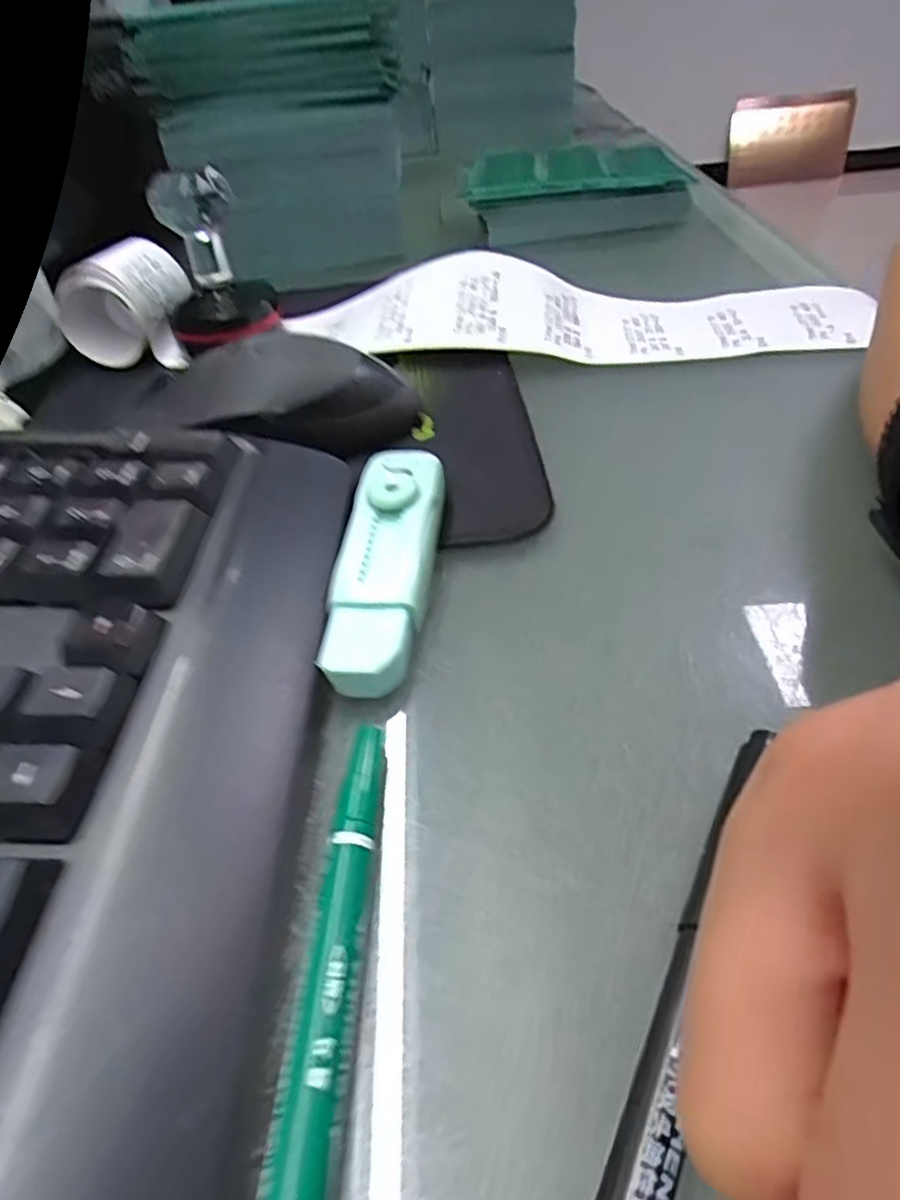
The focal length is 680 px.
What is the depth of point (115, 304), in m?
0.316
